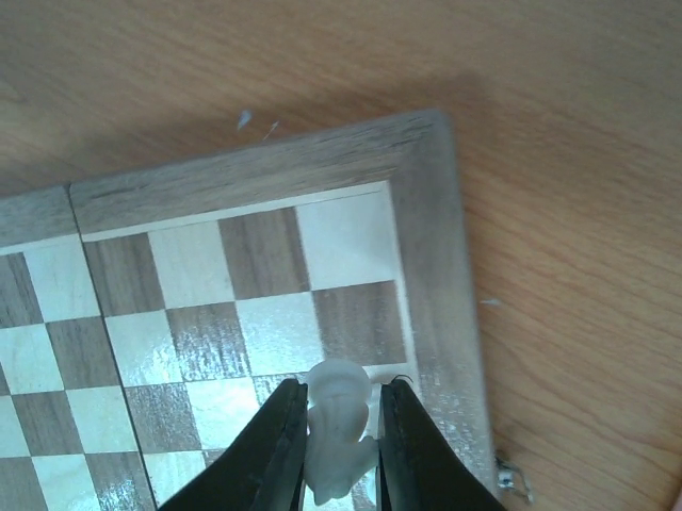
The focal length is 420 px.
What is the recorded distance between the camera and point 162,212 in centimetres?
15.4

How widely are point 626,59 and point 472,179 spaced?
0.063 m

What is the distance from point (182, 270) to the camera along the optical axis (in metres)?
0.157

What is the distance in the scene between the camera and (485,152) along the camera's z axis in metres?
0.153

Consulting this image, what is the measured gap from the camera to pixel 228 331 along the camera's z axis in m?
0.158

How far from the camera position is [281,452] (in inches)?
2.39

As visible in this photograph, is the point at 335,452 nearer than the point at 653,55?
Yes

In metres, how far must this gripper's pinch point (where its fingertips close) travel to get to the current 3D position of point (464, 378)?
0.066

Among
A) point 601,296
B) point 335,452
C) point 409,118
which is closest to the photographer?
point 335,452

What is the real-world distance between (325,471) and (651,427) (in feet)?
0.491

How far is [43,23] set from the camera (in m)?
0.176

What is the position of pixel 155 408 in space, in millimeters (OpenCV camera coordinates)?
(-77, 63, 171)

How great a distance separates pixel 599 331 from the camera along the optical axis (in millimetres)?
158

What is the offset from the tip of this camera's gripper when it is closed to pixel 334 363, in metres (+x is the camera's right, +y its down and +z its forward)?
(-0.003, -0.007, 0.008)

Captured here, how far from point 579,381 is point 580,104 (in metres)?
0.105

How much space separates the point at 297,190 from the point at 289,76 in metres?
0.051

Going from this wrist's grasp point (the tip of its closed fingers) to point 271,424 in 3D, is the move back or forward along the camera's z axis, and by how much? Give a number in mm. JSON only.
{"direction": "back", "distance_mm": 29}

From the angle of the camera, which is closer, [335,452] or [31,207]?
[335,452]

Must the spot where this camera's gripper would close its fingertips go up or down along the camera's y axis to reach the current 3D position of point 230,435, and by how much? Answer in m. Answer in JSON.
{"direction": "down", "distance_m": 0.039}

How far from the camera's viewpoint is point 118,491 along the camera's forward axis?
0.602ft

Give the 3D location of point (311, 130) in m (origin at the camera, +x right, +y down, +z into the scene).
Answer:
(-0.012, -0.049, 0.163)

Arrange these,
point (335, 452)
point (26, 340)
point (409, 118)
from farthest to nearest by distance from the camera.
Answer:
point (26, 340)
point (409, 118)
point (335, 452)

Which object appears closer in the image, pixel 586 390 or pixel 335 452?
pixel 335 452

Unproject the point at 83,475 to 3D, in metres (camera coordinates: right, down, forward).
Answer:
(-0.116, 0.099, 0.186)

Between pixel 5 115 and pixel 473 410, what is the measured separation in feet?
0.771

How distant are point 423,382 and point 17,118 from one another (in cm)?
20.9

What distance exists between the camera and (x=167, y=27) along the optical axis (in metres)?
0.166
